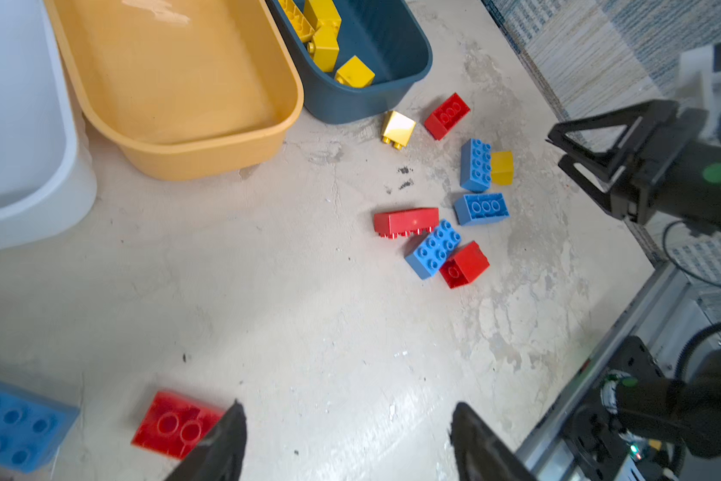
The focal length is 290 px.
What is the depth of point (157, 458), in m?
0.209
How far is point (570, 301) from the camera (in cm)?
39.0
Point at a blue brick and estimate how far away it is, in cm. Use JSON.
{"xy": [432, 252], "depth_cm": 31.4}
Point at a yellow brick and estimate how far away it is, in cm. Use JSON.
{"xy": [501, 158], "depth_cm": 39.1}
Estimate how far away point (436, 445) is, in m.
0.276
